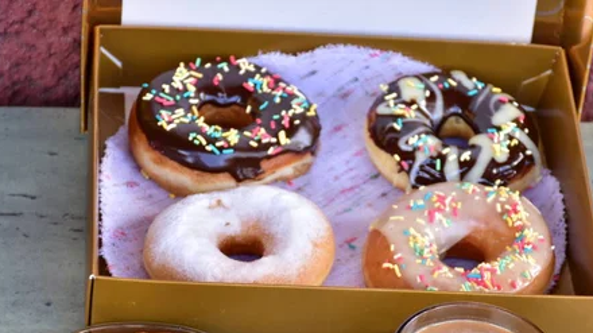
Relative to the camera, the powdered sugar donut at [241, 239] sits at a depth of 881 millimetres.
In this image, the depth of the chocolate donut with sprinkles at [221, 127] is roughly 971 millimetres.
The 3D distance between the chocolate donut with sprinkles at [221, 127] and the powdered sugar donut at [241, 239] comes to 113 millimetres.
